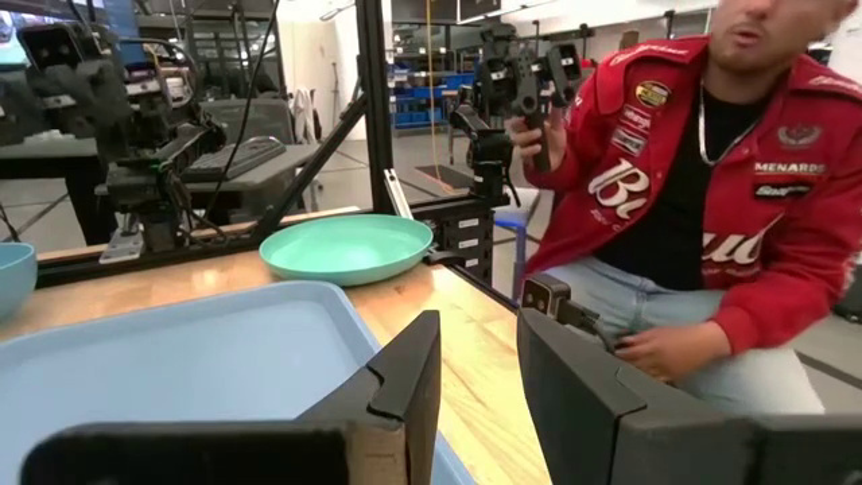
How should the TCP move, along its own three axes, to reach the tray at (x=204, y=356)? left: 9.4 in, down: 7.5 in, forward: 10.5 in
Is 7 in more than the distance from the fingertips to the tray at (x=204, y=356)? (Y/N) N
